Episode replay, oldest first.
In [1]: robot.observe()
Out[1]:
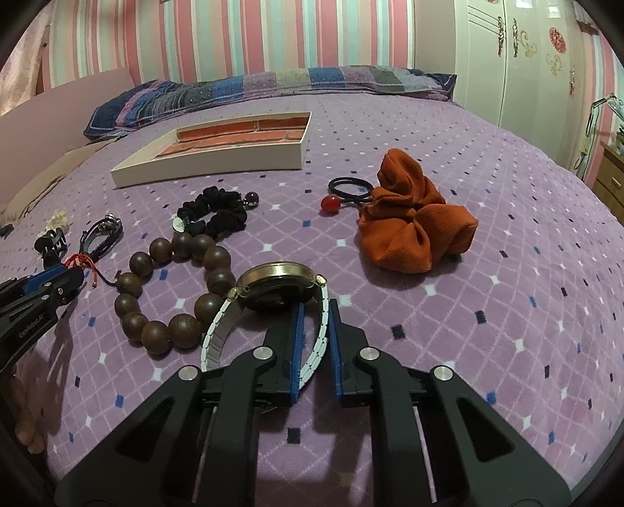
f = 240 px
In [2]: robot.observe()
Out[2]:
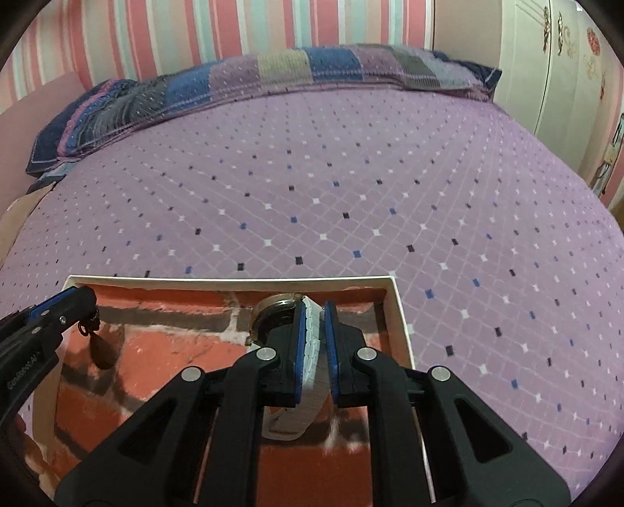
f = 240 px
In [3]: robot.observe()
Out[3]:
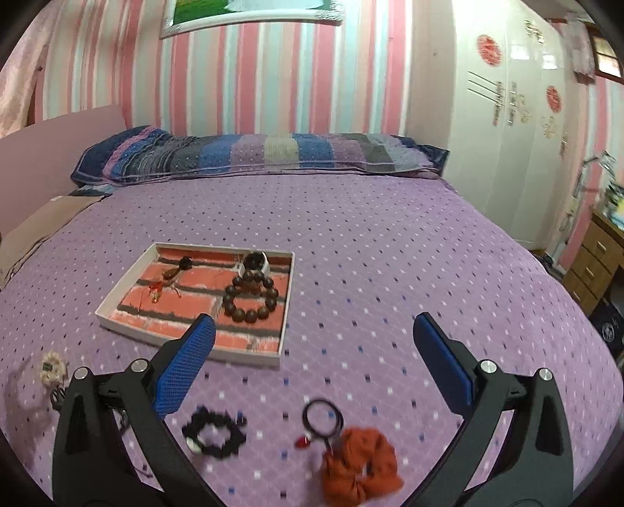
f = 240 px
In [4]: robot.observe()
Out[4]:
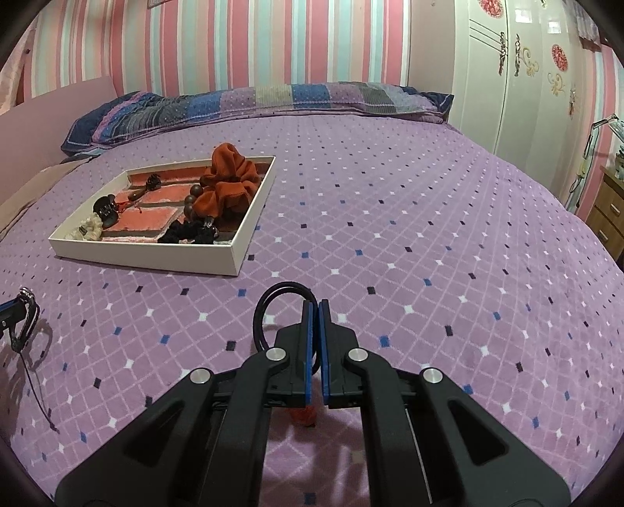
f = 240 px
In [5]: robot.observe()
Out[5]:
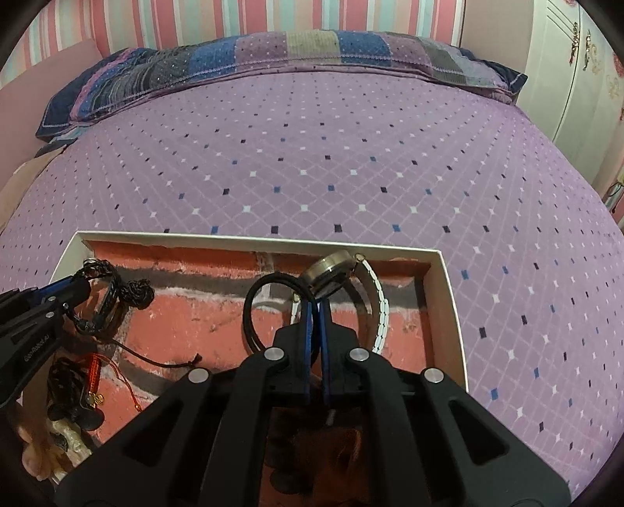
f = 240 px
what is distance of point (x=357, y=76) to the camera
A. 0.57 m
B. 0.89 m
A.
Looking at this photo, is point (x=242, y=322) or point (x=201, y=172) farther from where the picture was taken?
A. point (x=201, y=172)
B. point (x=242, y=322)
A.
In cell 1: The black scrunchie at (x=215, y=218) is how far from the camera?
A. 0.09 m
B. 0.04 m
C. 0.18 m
C.
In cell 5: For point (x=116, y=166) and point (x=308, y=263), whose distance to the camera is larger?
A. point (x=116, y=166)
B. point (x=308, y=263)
A.
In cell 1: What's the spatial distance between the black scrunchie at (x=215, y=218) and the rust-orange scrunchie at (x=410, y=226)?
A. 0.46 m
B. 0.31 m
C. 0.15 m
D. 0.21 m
C.
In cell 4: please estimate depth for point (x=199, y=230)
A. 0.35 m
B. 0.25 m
B.
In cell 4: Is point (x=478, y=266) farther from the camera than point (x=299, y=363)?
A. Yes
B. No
A.
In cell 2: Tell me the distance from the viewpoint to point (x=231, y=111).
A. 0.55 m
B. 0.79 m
A.
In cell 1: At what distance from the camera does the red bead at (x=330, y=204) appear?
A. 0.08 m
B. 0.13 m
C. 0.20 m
C.
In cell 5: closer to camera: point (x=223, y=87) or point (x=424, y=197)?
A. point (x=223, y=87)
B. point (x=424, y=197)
B.
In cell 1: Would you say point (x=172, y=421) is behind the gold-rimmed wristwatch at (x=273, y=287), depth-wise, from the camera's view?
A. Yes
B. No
B.
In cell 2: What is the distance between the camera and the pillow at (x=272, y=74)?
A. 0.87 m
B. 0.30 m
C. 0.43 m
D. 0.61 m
D.
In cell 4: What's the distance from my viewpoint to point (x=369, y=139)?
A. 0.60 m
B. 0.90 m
A.
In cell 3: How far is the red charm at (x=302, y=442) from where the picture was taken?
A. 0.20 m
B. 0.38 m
A.
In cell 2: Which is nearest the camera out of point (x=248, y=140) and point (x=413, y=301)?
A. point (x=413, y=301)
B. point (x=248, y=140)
A.
